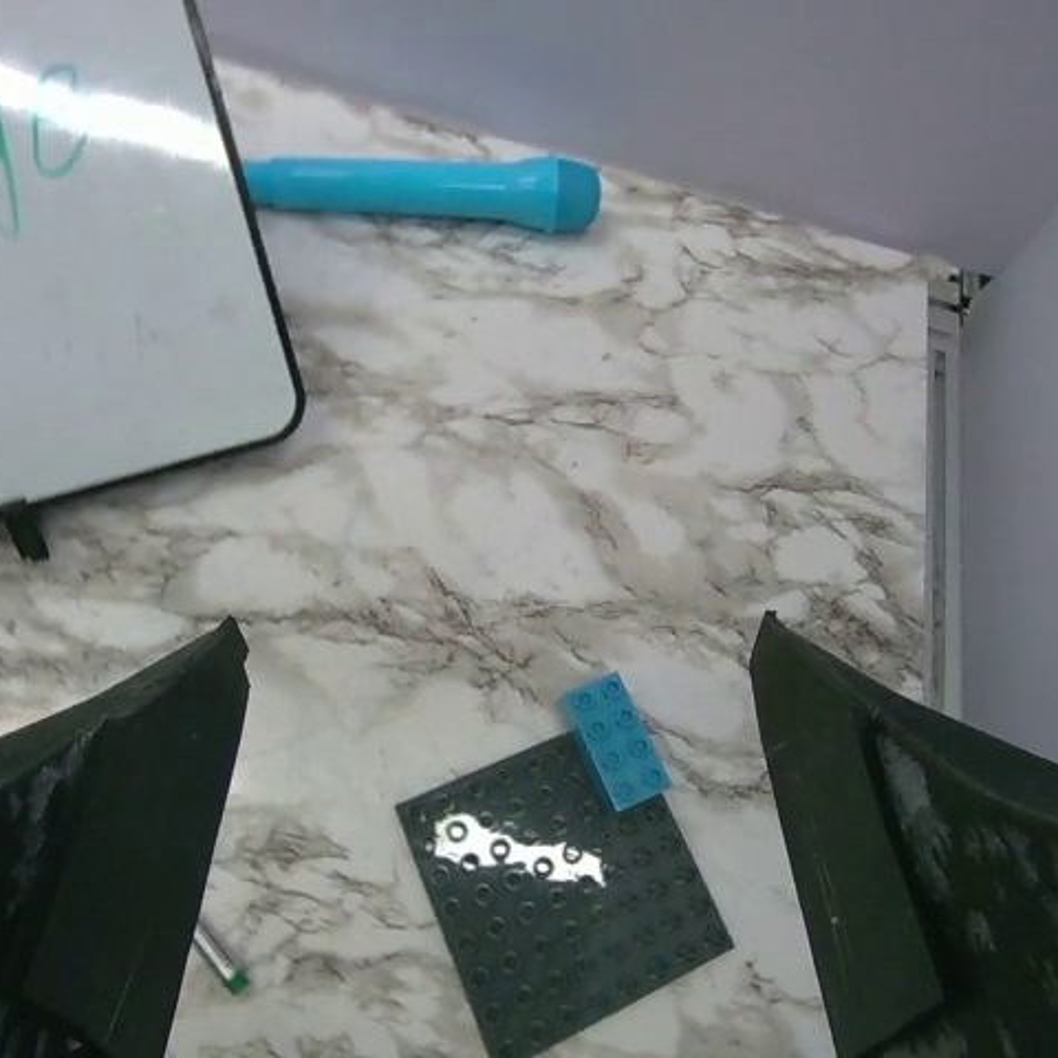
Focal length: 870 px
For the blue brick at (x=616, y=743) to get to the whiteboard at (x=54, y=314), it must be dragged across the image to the left.
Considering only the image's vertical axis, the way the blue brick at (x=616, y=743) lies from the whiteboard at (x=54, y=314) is down.
